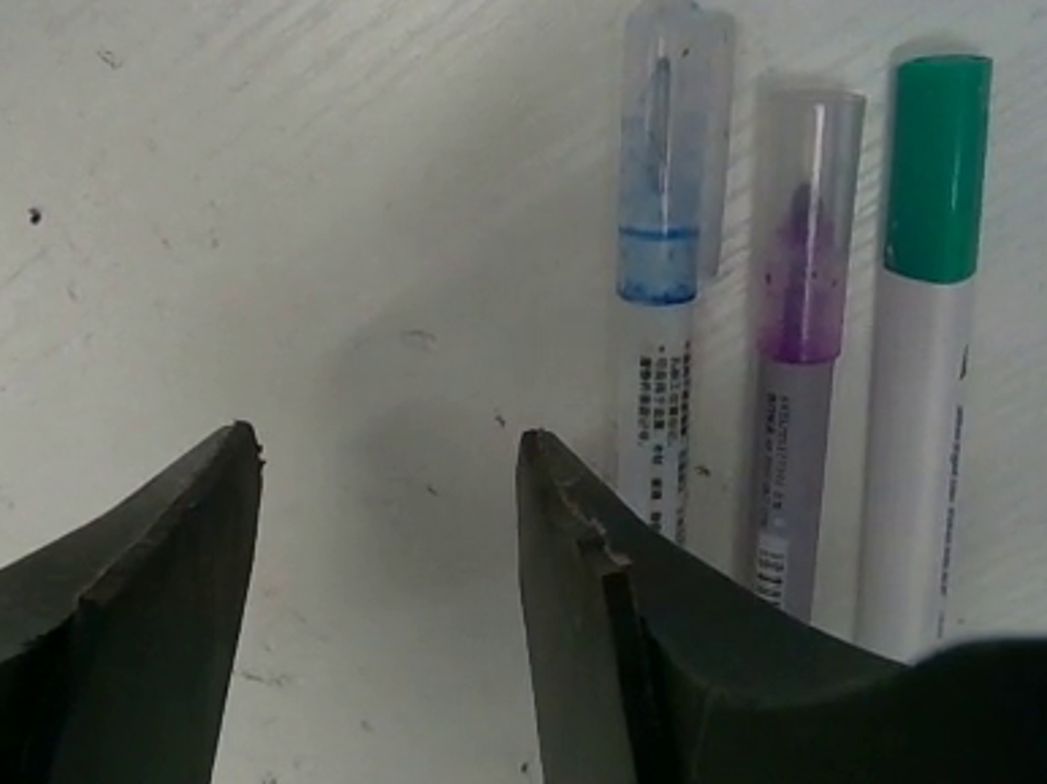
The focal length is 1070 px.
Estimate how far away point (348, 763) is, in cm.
20.8
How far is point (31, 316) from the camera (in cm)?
18.6
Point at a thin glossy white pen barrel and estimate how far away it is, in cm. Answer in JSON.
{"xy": [926, 288], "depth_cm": 15.1}
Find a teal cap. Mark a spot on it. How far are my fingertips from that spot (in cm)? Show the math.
Where the fingertips would meet: pixel (384, 457), depth ~ 14.9 cm
Teal cap: pixel (937, 90), depth ~ 14.5 cm
Ahead = object depth - fingertip depth = 14.5 - 14.9 = -0.4 cm
Right of the fingertips ~ 7.6 cm
Down from the fingertips ~ -5.1 cm
Straight-line distance = sqrt(ahead**2 + right**2 + down**2) = sqrt((-0.4)**2 + 7.6**2 + (-5.1)**2) = 9.2 cm
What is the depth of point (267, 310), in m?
0.179
